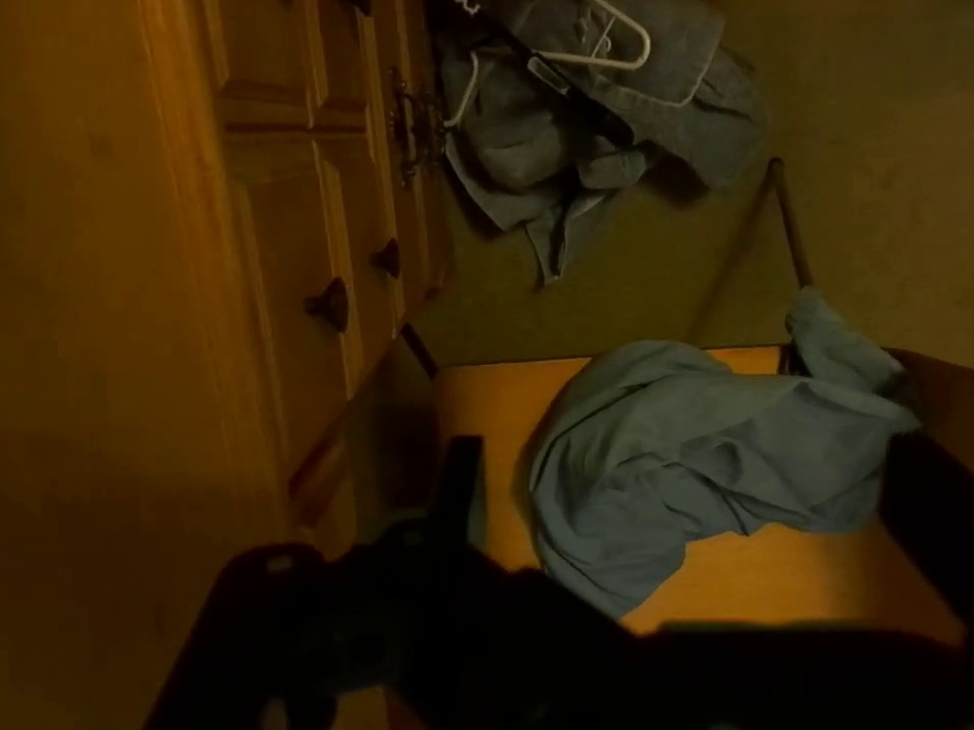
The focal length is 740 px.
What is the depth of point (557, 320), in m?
1.077
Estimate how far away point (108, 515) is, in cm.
34.3
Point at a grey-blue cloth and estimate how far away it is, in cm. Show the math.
Location: (695, 452)
Edge pixels: (535, 514), (904, 375)
Size in the image = √((904 - 535)² + (514 - 375)²) = 394 px
Actual size ≈ 34.7 cm
Distance = focal length · actual size / size in the image = 740 · 34.7 / 394 = 65.2 cm
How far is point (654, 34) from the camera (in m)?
0.822
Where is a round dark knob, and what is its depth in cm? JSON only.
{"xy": [330, 305], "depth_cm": 41.7}
